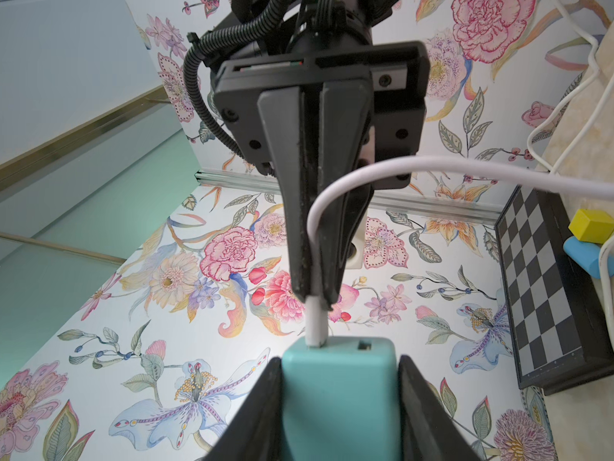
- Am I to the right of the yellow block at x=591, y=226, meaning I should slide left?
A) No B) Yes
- A
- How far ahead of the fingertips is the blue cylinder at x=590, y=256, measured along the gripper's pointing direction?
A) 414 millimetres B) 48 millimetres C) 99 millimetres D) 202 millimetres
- D
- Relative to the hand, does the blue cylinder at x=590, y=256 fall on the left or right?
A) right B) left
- A
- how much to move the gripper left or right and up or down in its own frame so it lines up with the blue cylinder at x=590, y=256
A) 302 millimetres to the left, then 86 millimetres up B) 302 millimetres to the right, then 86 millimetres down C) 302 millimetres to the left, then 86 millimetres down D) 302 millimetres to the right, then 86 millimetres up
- B
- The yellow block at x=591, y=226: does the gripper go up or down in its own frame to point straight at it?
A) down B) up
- A
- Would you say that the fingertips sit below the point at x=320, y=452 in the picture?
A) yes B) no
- B
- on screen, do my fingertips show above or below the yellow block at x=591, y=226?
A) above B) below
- B
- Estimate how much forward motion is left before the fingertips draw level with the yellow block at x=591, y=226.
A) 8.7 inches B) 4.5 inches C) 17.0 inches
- A
